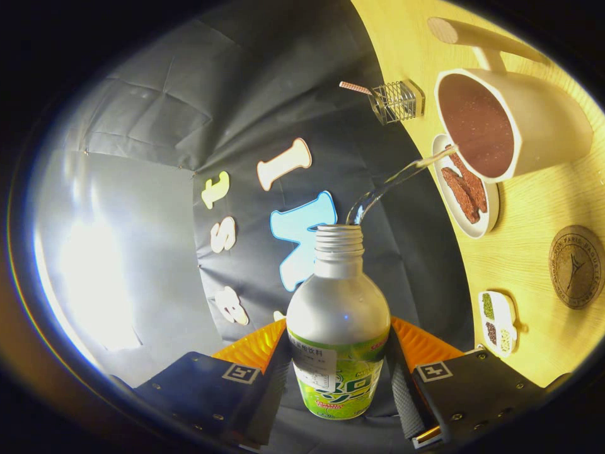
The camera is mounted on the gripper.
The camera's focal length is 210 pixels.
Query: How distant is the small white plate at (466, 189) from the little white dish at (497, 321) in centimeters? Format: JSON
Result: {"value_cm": 25.1}
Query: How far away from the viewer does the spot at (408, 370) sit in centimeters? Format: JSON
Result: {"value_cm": 6.0}
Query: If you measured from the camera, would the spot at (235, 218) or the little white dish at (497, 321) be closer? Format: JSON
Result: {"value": "little white dish at (497, 321)"}
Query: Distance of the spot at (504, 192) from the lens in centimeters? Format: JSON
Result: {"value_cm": 15.2}
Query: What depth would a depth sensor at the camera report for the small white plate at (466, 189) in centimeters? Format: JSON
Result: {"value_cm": 23.6}
